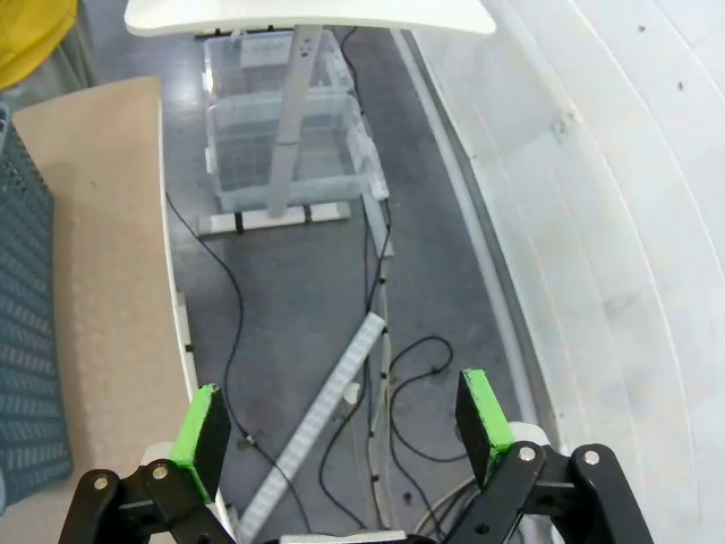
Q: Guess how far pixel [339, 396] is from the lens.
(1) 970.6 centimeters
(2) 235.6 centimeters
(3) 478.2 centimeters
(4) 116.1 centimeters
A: (4)
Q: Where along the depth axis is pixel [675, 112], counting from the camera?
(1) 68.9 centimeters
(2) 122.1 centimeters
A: (1)
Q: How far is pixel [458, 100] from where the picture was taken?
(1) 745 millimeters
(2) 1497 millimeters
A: (2)
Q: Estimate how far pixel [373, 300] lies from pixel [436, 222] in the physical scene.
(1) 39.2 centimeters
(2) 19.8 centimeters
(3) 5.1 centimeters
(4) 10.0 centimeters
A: (1)
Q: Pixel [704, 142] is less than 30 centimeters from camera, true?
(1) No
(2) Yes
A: (1)
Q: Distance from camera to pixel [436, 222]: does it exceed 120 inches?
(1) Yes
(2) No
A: (2)
